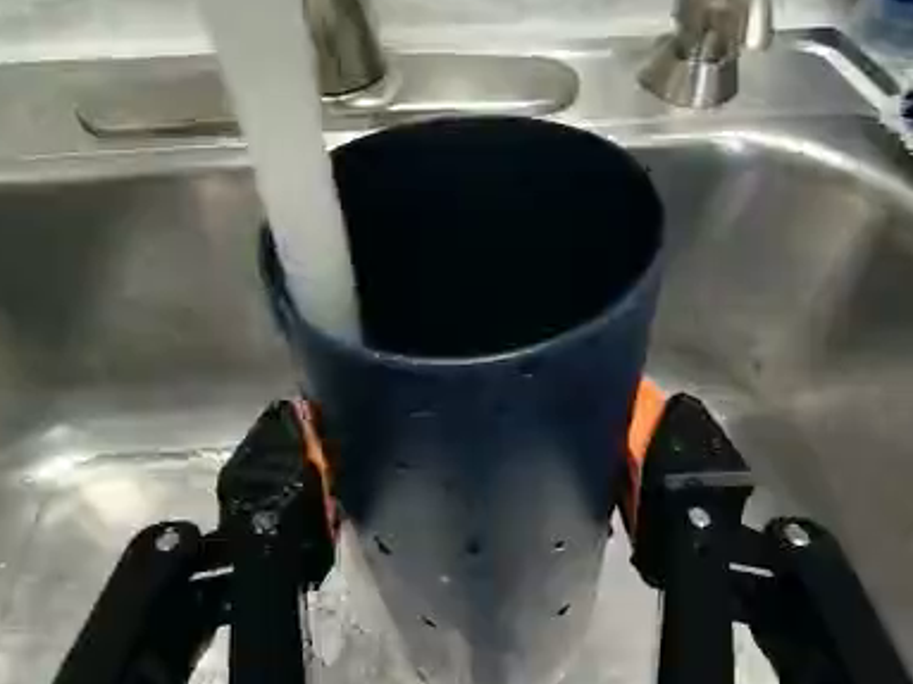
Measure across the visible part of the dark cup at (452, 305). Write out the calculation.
True size ~ 11.2 cm
Edges: (391, 614), (489, 120)
Size in the image = sqrt((489 - 391)**2 + (614 - 120)**2) = 504 px
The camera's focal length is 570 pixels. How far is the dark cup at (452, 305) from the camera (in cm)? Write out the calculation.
Distance = focal length * true size / size in the image = 570 * 11.2 / 504 = 12.7 cm
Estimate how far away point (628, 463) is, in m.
0.129
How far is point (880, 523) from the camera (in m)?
0.277
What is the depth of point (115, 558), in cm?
32.7
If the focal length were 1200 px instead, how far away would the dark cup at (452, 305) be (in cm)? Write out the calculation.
Distance = focal length * true size / size in the image = 1200 * 11.2 / 504 = 26.7 cm
